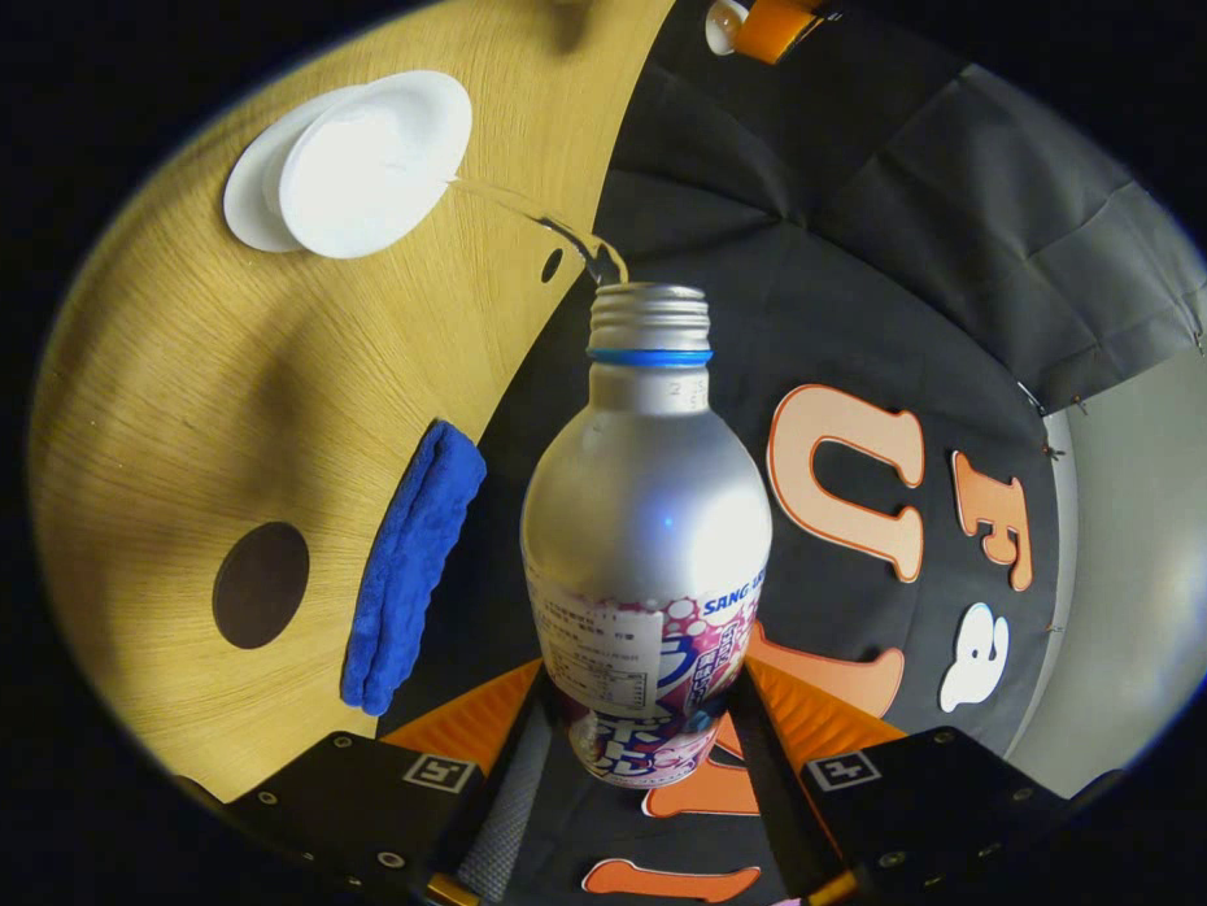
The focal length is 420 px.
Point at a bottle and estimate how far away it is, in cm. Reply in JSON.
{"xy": [645, 519], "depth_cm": 7.5}
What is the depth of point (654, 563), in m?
0.075
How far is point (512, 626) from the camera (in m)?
0.426
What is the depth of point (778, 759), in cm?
7.2
